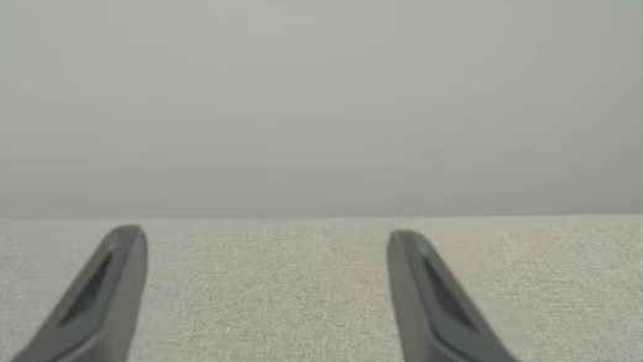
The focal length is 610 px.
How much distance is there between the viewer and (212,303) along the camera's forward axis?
364mm

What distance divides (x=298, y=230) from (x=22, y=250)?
0.215 metres

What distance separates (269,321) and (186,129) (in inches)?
15.44

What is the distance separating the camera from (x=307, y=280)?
0.386m

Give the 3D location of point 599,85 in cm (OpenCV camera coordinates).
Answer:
(25.9, -8.9, 60.0)

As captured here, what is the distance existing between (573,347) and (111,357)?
292 millimetres

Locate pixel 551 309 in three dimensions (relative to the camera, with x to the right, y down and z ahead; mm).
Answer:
(128, 73, 354)

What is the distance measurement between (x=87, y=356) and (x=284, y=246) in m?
0.356

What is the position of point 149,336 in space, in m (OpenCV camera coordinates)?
(-0.099, 0.090, 0.335)

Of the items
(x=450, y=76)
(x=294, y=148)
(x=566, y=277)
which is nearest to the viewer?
(x=566, y=277)

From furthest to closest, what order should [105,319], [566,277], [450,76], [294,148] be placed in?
1. [294,148]
2. [450,76]
3. [566,277]
4. [105,319]

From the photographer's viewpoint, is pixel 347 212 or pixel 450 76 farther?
pixel 347 212

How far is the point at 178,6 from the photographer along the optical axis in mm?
621

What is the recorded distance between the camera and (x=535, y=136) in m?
0.632

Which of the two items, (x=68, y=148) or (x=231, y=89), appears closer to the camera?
(x=231, y=89)

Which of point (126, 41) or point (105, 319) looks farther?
point (126, 41)

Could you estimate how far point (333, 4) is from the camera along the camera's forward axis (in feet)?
1.964

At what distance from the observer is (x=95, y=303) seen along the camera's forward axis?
8.7cm

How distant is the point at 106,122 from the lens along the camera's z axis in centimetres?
70.1

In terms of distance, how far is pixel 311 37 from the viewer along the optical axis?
61.7 cm

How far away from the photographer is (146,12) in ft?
2.062

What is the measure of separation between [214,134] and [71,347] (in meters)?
0.620

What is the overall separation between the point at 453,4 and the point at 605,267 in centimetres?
29.6
